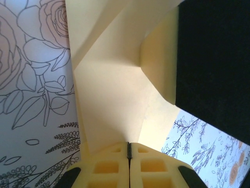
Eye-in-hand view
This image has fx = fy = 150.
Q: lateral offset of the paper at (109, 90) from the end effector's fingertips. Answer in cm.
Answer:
1.2 to the left
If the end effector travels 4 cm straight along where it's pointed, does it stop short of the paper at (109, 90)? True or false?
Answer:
False.
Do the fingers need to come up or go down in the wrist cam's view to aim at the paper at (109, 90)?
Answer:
up
